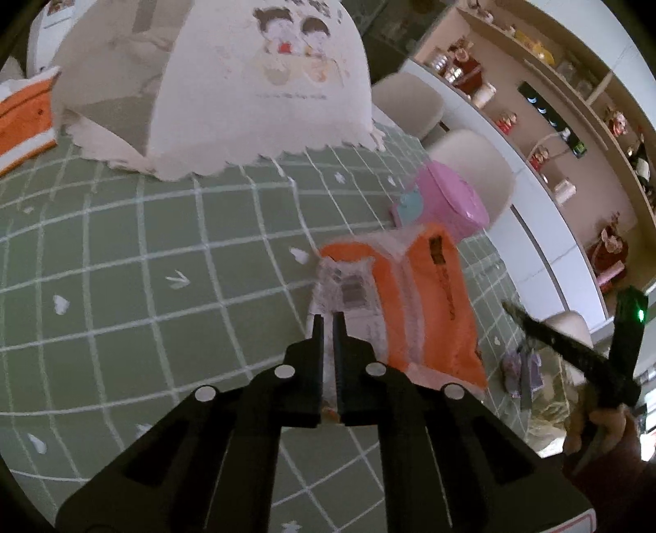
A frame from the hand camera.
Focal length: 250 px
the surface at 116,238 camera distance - 0.14 m
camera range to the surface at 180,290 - 0.15 m
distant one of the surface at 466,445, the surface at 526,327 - The surface at 526,327
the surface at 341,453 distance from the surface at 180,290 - 0.16 m
